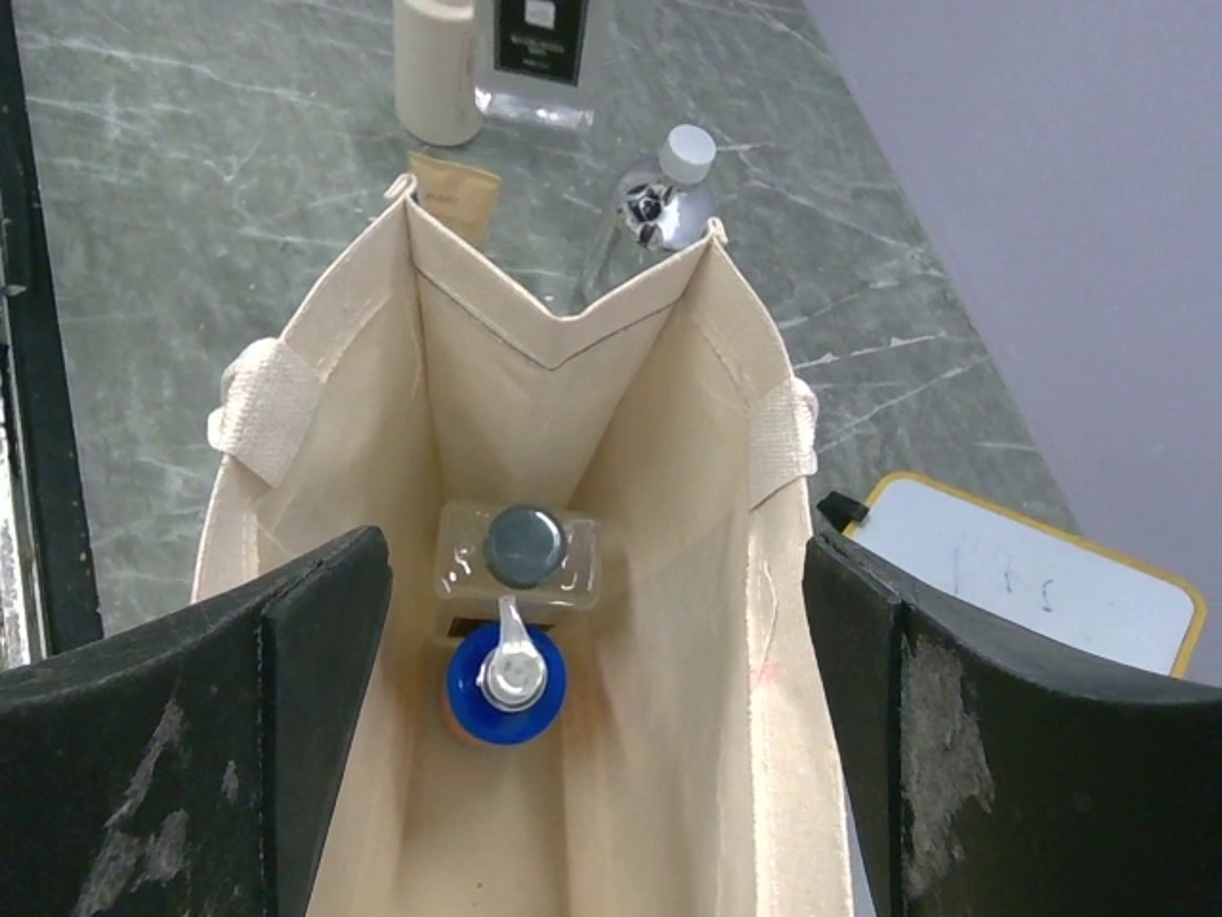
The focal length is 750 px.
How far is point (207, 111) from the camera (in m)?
0.562
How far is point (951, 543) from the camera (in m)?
0.517
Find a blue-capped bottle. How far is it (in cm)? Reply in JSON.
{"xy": [506, 677], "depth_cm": 30.5}
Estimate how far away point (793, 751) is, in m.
0.222
